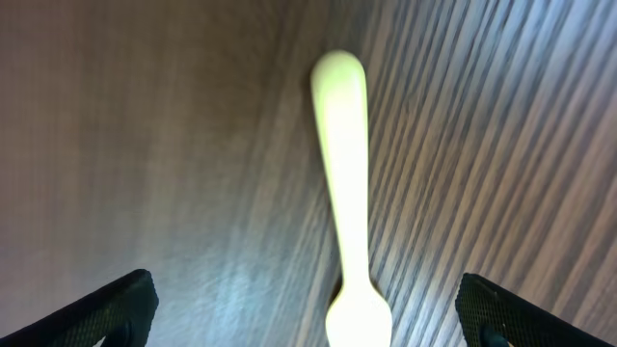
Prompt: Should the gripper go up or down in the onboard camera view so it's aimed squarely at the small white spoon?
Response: The gripper should go down.

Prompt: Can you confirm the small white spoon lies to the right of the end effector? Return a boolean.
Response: true

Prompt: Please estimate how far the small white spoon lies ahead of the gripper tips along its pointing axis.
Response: Still 4 cm.

